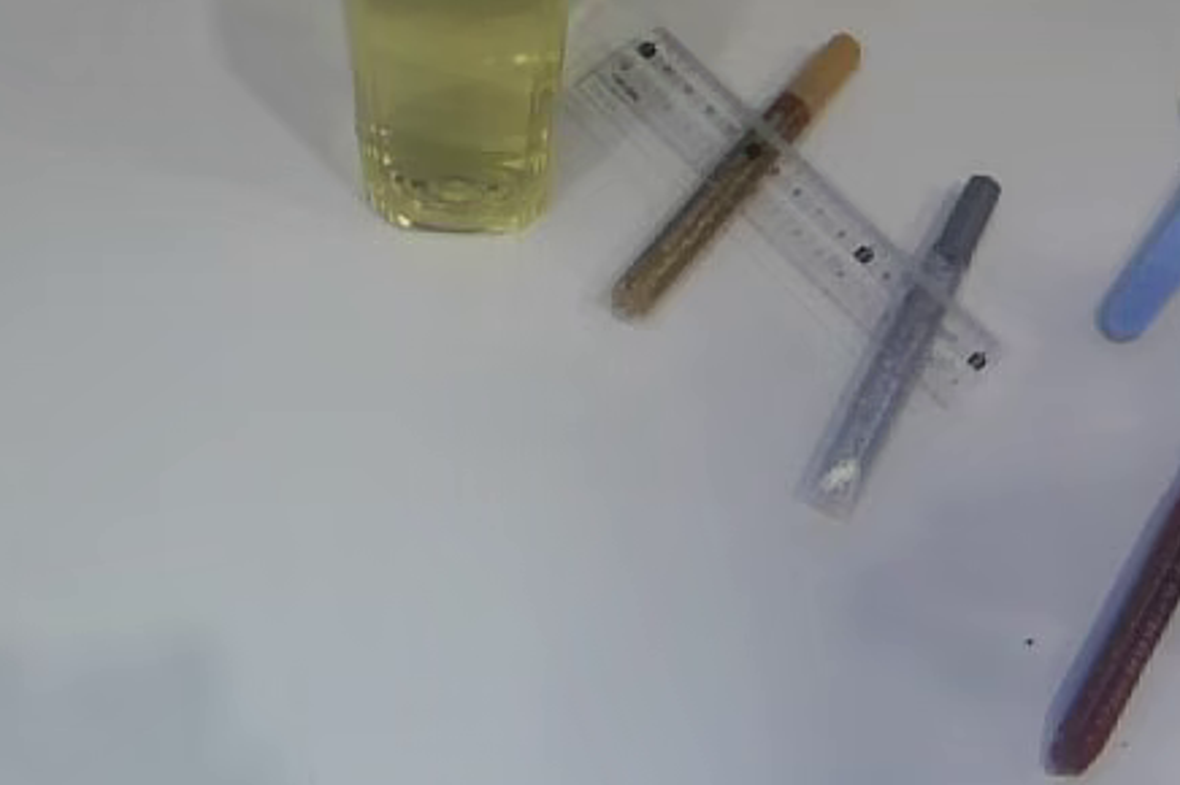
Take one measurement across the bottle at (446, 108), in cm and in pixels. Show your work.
Actual size ~ 5.6 cm
Edge pixels: (358, 108), (553, 108)
Apparent size = 553 - 358 = 195 px
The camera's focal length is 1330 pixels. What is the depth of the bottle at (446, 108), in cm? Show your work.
Depth = focal length * actual size / apparent size = 1330 * 5.6 / 195 = 38.2 cm
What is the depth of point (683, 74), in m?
0.454
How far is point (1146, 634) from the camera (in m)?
0.407
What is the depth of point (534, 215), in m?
0.435
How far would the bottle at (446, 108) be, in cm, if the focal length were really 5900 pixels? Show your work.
Depth = focal length * actual size / apparent size = 5900 * 5.6 / 195 = 169.4 cm
